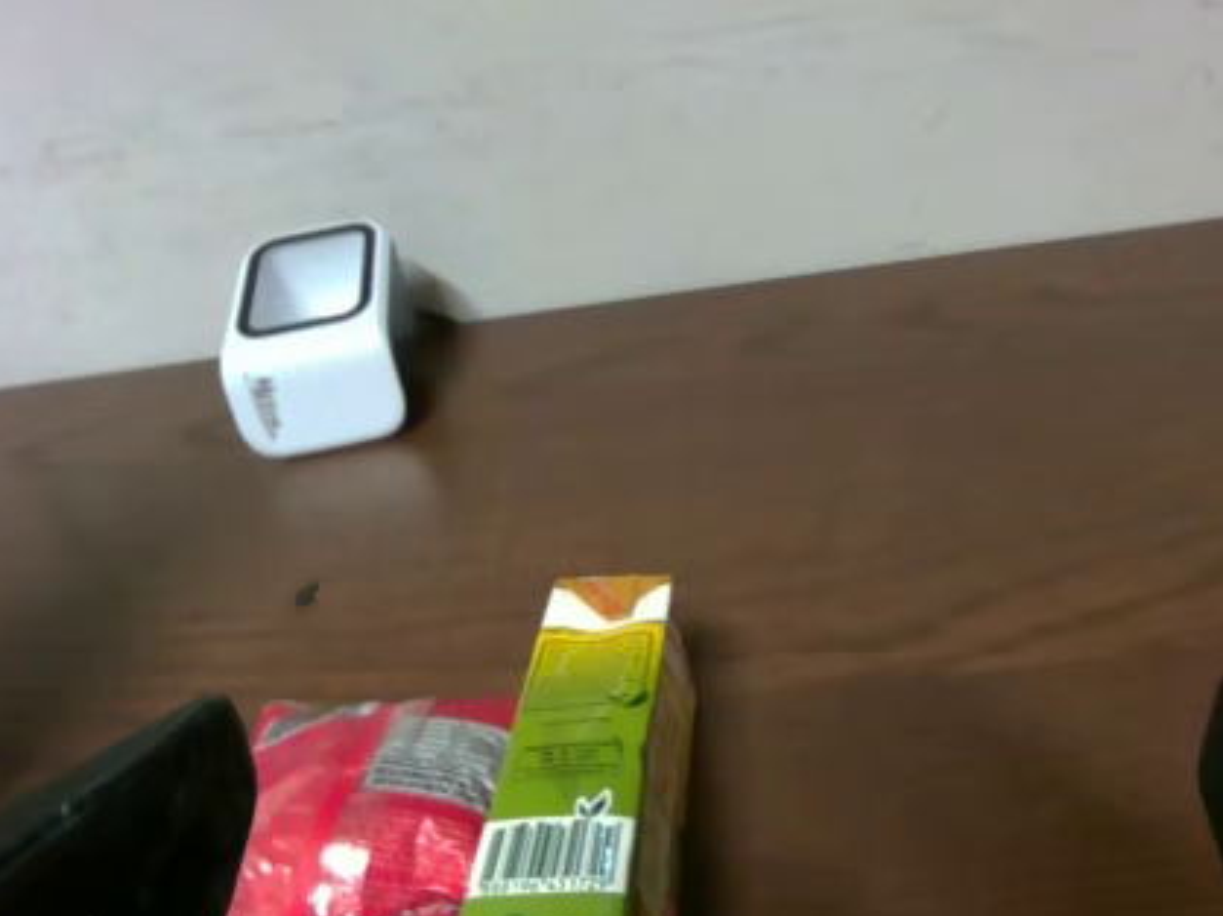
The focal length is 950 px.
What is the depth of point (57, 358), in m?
0.650
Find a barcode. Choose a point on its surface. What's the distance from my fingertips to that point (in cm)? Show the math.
Where the fingertips would meet: pixel (706, 775), depth: about 9.5 cm
Barcode: pixel (551, 856), depth: about 21.5 cm
Forward = object depth - fingertip depth = 21.5 - 9.5 = 12.0 cm
Right of the fingertips: about -3.5 cm
Down from the fingertips: about 6.3 cm
Total distance = sqrt(forward^2 + right^2 + down^2) = sqrt(12.0^2 + (-3.5)^2 + 6.3^2) = 14.0 cm
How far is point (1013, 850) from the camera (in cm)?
25.9
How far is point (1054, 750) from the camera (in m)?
0.285
